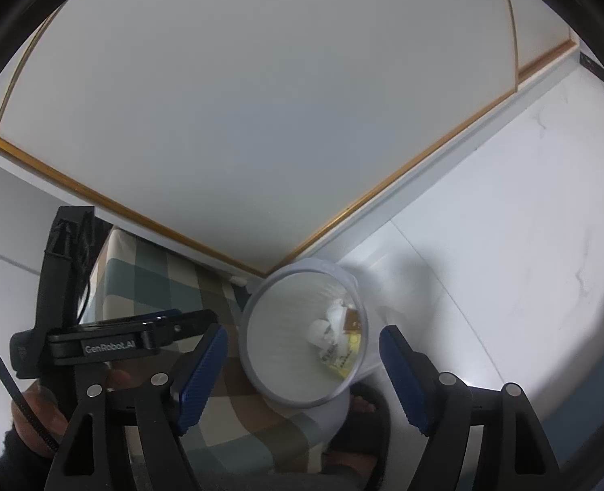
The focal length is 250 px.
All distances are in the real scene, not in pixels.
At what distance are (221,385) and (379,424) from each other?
0.306 metres

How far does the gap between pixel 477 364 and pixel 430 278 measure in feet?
0.673

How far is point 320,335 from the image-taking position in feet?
1.571

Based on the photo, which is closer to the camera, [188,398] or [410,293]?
[188,398]

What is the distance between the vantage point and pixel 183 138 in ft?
0.787

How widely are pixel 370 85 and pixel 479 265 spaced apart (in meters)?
0.391

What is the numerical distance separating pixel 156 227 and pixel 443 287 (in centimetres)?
51.9

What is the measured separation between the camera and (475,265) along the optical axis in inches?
16.32

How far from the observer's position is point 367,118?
32.2 cm

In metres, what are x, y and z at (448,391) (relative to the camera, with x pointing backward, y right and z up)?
(-0.060, 0.048, -0.046)

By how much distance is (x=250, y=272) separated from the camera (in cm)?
47.4

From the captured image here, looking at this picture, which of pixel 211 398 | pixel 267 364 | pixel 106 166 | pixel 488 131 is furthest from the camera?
pixel 488 131

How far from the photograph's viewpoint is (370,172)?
41.3cm

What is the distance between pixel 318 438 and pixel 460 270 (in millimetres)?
404

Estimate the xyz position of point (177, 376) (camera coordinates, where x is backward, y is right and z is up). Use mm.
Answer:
(-72, -45, -46)

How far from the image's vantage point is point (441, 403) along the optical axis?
59mm

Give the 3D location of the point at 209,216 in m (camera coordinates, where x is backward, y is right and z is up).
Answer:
(-0.340, -0.132, 0.043)

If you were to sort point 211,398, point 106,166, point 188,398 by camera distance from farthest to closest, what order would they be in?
point 211,398, point 106,166, point 188,398

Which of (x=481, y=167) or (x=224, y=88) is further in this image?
(x=481, y=167)

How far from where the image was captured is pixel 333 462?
1.007ft

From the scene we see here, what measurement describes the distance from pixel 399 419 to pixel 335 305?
0.278 meters

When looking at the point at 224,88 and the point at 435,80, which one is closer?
the point at 224,88

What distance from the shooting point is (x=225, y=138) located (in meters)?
0.266
